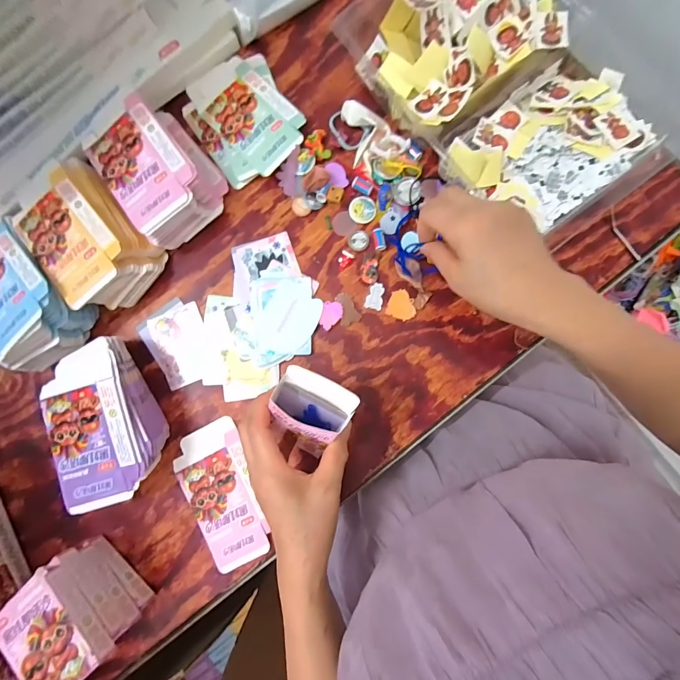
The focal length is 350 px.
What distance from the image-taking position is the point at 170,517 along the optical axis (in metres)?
0.394

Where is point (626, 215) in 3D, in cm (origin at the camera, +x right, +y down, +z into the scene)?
(31.3, -13.6, 38.6)

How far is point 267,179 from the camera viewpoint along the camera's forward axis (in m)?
0.417

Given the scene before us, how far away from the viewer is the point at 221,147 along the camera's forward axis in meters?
0.426

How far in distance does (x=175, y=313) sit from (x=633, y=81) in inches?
39.16

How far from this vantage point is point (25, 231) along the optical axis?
1.254ft

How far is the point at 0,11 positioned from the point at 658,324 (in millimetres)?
934

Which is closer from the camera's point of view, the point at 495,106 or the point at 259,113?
the point at 495,106

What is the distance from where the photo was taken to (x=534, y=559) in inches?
7.41

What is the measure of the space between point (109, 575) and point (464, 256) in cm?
46.4

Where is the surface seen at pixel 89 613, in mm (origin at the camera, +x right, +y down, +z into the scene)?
(-227, 248, 321)

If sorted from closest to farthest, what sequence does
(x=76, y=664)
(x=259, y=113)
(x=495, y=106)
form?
(x=76, y=664)
(x=495, y=106)
(x=259, y=113)

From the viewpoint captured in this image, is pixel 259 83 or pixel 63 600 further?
pixel 259 83

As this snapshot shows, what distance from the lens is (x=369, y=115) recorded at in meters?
0.399

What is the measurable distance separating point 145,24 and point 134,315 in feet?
1.059

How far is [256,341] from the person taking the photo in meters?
0.402

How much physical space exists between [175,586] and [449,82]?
2.018 ft

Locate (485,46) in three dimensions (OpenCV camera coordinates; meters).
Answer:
(0.153, -0.307, 0.370)

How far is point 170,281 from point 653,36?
993mm

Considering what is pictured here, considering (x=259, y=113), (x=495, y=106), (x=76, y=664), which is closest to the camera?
(x=76, y=664)

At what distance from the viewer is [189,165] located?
370mm

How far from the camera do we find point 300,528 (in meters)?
0.282
